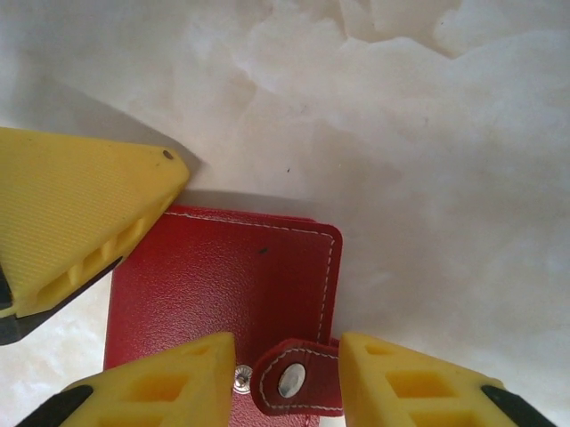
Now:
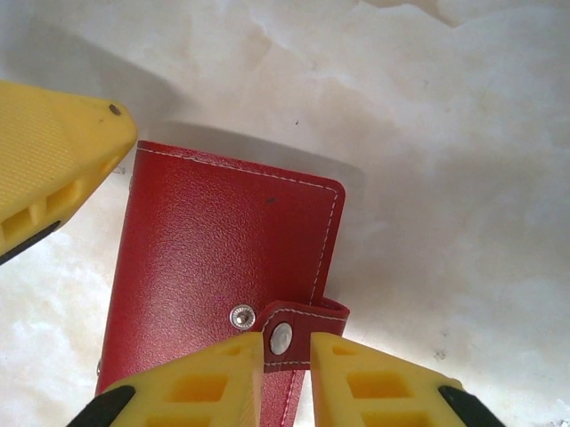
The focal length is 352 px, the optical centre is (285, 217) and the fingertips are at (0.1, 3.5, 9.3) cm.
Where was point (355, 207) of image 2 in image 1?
[355, 256]
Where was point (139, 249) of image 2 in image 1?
[132, 309]
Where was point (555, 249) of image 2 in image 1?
out of view
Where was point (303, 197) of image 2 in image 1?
[297, 245]
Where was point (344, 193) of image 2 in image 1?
[341, 238]
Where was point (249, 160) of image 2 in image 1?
[240, 210]
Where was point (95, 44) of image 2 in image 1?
[79, 97]
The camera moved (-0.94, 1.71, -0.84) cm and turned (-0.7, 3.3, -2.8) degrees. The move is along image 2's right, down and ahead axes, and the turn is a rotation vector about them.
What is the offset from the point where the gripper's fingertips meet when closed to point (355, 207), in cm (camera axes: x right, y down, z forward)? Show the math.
Match in image 1: (355, 256)
Lens distortion: small
With the camera's turn undone = (355, 256) rotated by (0.7, -3.3, 2.8) degrees = (332, 254)
Shift in y = 254 - 207 = 47 px
Pixels from centre = 254 - 217 = 37 px
Depth = (focal length * move down - pixels from centre * move ahead) / shift = (352 * 1.71 - 37 * (-0.84)) / 47 = (601.92 - (-31.08)) / 47 = 633 / 47 = 13.5 cm
Right of the camera = (x - centre x) * depth / focal length = (355 - 285) * 13.5 / 352 = 2.7 cm
Down from the camera = (y - centre y) * depth / focal length = (207 - 217) * 13.5 / 352 = -0.4 cm
From the fingertips = (right, down, depth) - fingertips = (2.7, -0.4, 13.5) - (0.1, 3.5, 9.3) = (2.6, -3.9, 4.2) cm
Between the fingers? no
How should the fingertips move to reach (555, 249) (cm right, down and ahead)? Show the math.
Match in image 1: out of view, so can't triangulate
Depth ≈ 12.5 cm
Right of the camera = (x - centre x) * depth / focal length = (555 - 285) * 12.5 / 352 = 9.6 cm
Down from the camera = (y - centre y) * depth / focal length = (249 - 217) * 12.5 / 352 = 1.1 cm
From the fingertips = (right, down, depth) - fingertips = (9.6, 1.1, 12.5) - (0.1, 3.5, 9.3) = (9.5, -2.4, 3.2) cm
Between the fingers? no
